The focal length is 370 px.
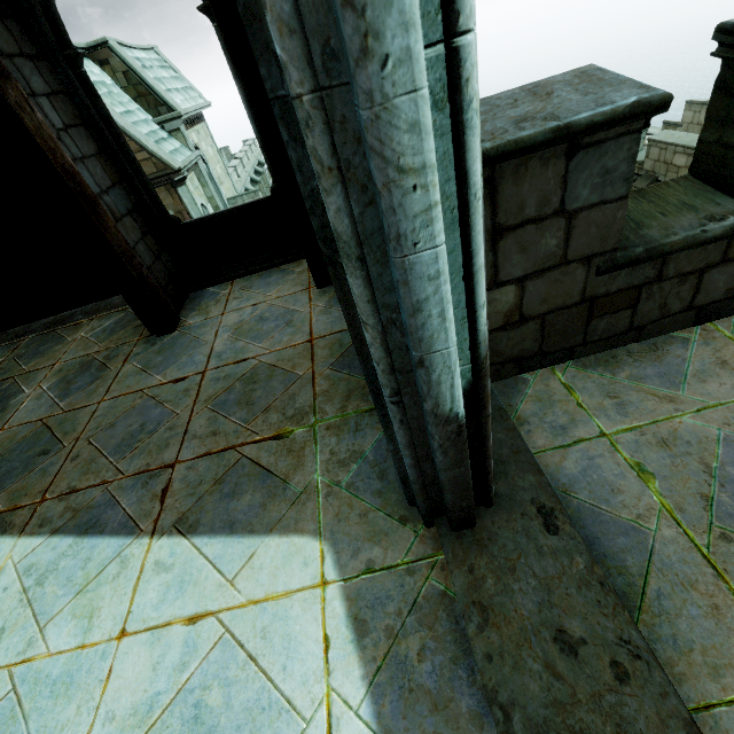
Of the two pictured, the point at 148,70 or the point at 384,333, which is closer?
the point at 384,333

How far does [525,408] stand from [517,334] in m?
0.53

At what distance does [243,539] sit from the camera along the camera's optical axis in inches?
92.9

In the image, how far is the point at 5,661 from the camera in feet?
7.06

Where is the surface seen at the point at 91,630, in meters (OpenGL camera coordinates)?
(-1.63, -1.55, -2.16)

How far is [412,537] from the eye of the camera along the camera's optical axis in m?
2.11

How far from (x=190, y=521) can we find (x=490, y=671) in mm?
2031

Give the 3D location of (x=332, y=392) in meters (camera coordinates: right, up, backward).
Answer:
(-0.30, -0.22, -3.20)

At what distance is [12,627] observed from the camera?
2297mm

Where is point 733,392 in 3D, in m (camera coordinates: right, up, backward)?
(2.28, -0.16, -2.29)

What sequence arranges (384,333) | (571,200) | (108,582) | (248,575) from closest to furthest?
(384,333) < (571,200) < (248,575) < (108,582)

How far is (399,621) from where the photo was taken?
5.98 feet

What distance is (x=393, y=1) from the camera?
67 cm

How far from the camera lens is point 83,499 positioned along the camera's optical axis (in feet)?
9.75

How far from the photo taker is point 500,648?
1606 mm

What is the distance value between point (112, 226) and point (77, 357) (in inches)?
77.9

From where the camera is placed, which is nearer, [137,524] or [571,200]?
[571,200]

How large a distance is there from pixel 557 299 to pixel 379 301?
1767 millimetres

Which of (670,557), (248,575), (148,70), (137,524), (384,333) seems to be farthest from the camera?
(148,70)

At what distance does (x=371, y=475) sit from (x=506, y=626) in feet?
3.65

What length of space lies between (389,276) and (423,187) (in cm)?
30

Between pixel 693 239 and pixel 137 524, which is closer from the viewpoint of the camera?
pixel 693 239

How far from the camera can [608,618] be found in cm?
159
